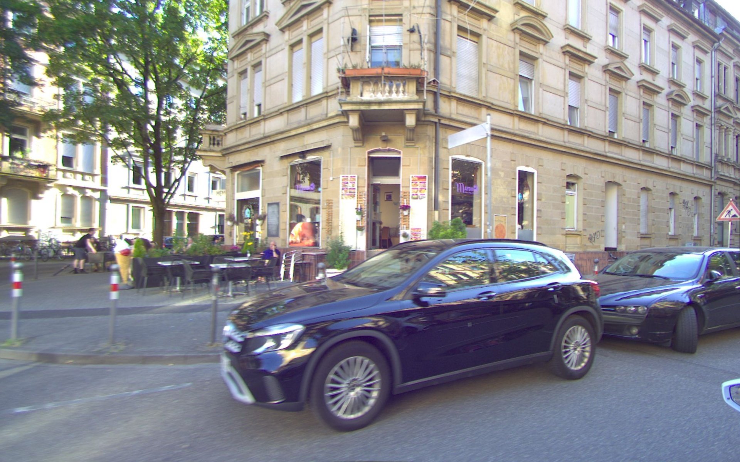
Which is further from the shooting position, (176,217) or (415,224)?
(176,217)

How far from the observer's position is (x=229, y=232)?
15.3 metres

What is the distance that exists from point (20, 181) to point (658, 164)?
3517cm

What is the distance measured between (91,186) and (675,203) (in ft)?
118

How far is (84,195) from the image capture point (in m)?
26.1

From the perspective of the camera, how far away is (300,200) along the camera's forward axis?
494 inches

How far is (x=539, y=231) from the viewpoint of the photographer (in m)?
13.8

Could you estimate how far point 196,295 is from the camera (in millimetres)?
8801

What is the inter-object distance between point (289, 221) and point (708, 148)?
23.8 m

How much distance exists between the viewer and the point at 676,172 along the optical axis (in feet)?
63.1

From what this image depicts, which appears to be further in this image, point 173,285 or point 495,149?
point 495,149

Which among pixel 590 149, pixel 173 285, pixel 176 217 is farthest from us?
pixel 176 217

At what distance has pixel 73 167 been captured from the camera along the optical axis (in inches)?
994

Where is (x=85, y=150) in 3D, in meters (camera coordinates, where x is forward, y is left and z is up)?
(26.14, 19.77, 5.50)

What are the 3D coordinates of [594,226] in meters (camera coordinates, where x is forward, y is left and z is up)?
(15.57, -9.08, 0.29)

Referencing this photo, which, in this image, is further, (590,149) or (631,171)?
(631,171)

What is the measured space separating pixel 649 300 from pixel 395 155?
8.33 meters

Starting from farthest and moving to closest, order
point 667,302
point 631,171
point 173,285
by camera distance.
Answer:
1. point 631,171
2. point 173,285
3. point 667,302

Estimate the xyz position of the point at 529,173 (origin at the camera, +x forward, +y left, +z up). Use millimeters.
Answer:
(13748, -5681, 2123)

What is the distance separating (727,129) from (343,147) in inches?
1004

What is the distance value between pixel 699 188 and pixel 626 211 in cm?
815

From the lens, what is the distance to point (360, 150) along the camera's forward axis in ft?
36.3

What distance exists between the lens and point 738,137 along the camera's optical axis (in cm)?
2422
